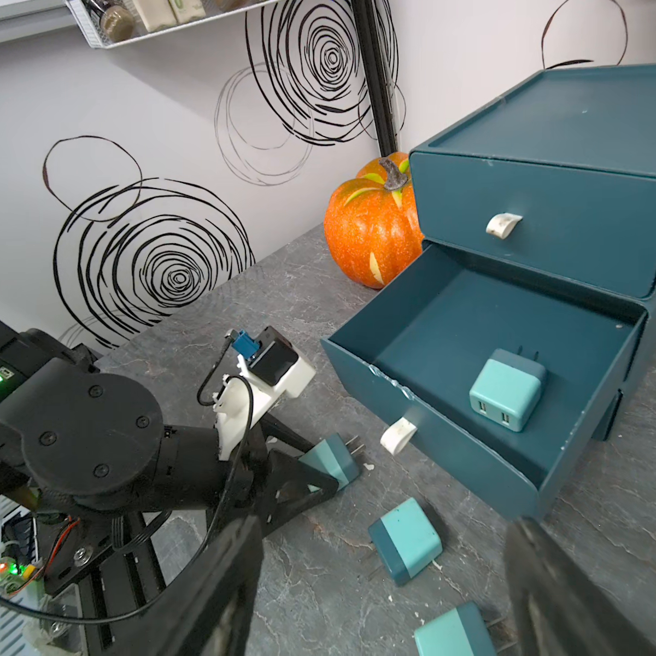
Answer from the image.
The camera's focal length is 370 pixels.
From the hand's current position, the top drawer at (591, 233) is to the right.
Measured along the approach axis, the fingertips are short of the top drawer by 16.5 cm.
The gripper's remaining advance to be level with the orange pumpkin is 41.0 cm.
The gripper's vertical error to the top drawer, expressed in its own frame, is 3.5 cm up.
